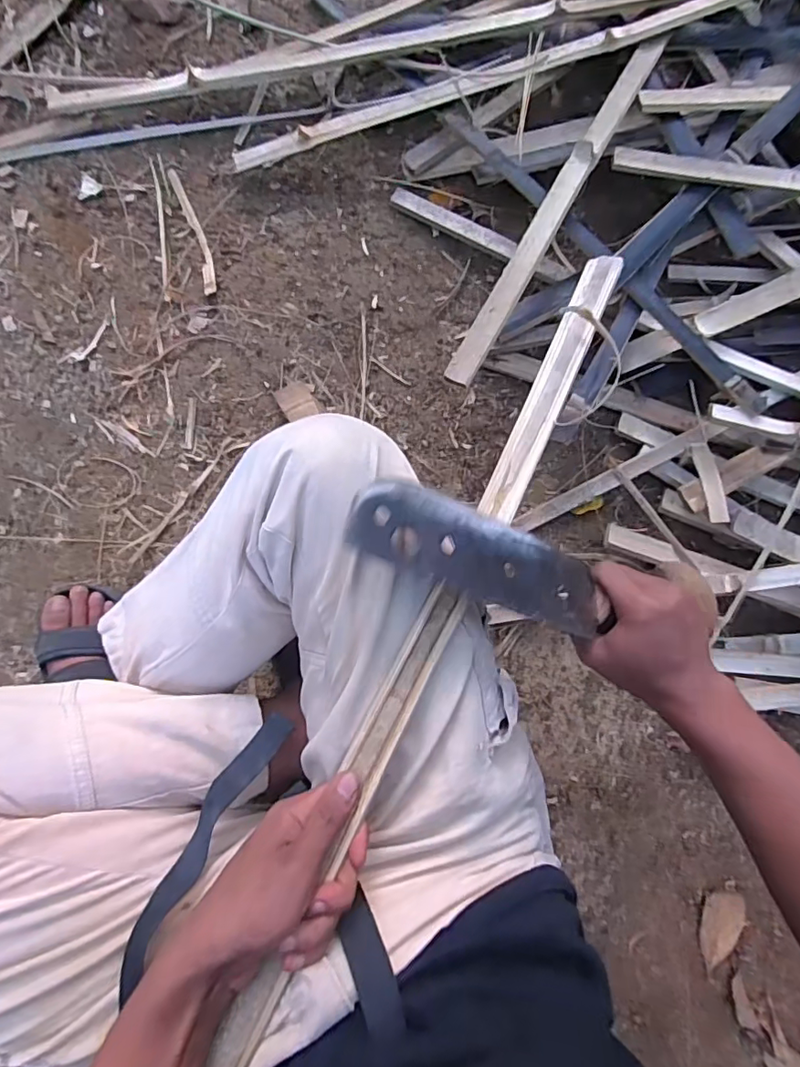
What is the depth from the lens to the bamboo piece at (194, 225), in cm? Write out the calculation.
Edge pixels: (173, 168), (213, 295)
Actual size across the view ≈ 18.4 cm
Apparent size = √((213 − 173)² + (295 − 168)²) = 133 px
Focal length ≈ 530 px
Distance = focal length × actual size / apparent size = 530 × 18.4 / 133 = 73.3 cm
